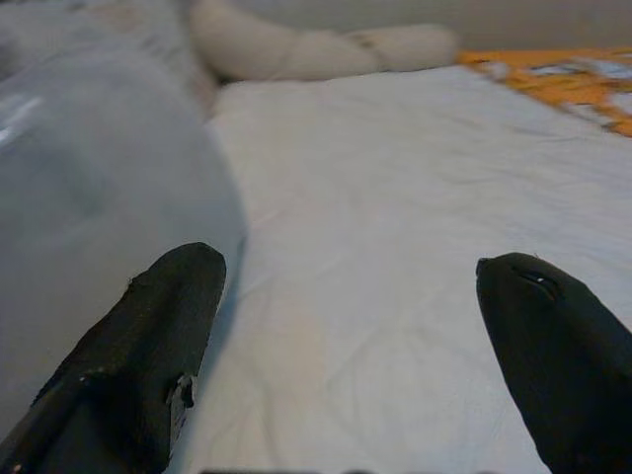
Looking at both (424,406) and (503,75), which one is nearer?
(424,406)

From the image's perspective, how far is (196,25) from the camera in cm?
97.1

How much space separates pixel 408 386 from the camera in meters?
0.312

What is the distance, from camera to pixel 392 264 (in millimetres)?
434

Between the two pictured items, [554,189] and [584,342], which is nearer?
[584,342]

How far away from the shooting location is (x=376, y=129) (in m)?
0.788

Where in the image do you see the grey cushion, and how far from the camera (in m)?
(89,198), 0.204 m

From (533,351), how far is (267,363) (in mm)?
282

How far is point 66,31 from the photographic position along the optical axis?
0.455 m

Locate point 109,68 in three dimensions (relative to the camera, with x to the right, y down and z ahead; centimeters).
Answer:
(-14.6, -11.8, 27.5)

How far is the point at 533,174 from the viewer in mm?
597

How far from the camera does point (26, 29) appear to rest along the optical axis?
0.393 m

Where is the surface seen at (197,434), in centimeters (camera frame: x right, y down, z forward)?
(-8.8, 14.1, 28.8)

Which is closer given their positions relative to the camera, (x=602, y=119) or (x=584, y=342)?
(x=584, y=342)

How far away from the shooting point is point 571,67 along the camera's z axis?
105.1cm

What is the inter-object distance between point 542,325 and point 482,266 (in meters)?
0.025

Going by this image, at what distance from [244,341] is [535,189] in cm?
45.4

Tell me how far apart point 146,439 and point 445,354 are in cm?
30.9
